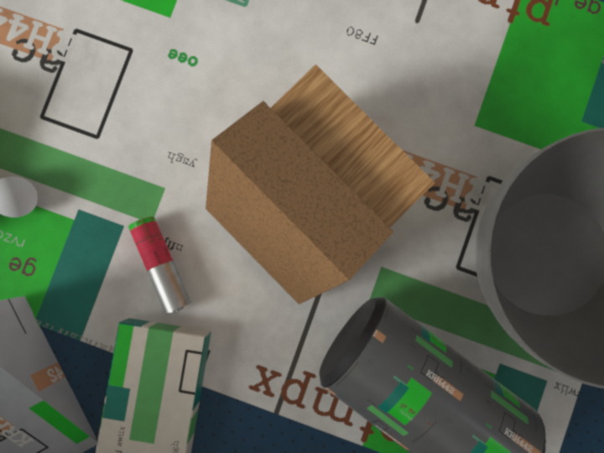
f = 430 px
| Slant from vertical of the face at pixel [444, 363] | 46 degrees |
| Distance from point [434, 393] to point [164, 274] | 7.1 in |
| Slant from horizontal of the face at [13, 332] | 90 degrees |
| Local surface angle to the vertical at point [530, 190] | 37 degrees |
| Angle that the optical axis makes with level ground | 87 degrees |
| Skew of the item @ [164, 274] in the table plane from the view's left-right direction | 66 degrees |
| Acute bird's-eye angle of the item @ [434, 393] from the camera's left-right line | 37 degrees |
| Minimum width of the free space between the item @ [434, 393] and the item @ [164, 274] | 3.8 in |
